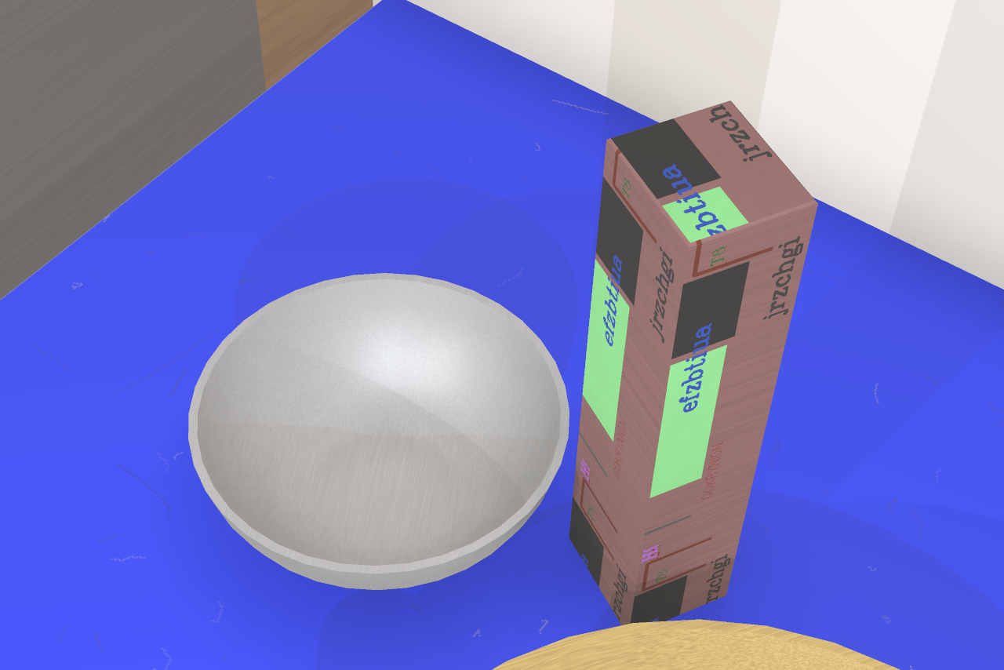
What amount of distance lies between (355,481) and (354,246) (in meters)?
0.122

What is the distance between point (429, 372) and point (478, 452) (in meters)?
0.036

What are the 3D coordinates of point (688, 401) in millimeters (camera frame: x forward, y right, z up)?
(467, 53, -19)

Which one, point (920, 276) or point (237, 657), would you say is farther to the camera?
point (920, 276)

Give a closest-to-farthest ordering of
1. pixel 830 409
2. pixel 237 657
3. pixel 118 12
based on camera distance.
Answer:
pixel 237 657 → pixel 830 409 → pixel 118 12

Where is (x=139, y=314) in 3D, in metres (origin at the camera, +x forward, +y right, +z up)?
(0.650, -0.143, 0.008)

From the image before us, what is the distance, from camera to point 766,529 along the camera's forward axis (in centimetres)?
58.9

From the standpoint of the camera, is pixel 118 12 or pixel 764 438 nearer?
pixel 764 438

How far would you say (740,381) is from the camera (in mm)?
472

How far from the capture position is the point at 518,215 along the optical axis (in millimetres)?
691

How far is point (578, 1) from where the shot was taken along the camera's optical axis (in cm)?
71.4

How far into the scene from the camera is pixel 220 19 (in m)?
0.874

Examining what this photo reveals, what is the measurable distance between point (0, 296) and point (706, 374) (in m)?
0.484

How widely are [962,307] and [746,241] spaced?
0.879 ft

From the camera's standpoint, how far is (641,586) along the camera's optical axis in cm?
53.6

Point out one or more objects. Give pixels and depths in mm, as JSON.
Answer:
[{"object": "box", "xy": [682, 355], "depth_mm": 449}]

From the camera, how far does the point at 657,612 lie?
21.86 inches

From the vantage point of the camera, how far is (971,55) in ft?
1.994
